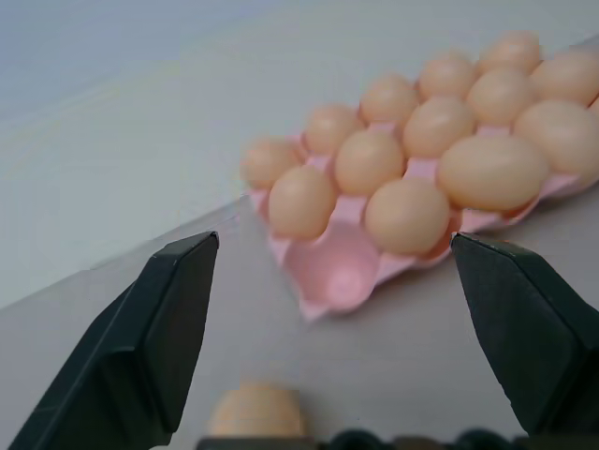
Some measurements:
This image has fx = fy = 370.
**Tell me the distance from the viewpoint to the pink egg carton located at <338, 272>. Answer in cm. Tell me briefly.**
20.1 centimetres.

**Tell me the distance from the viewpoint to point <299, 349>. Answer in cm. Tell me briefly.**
18.9 centimetres.

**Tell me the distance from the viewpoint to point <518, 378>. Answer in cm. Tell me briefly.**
7.5 centimetres.

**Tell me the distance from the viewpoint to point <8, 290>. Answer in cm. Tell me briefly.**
26.6 centimetres.

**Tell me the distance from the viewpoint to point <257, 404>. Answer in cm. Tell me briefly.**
14.2 centimetres.

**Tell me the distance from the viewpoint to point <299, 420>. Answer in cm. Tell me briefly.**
15.1 centimetres.

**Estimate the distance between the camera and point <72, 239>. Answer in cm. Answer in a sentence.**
It's about 28.9 centimetres away.

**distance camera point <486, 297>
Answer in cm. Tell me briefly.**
Around 8.7 centimetres.

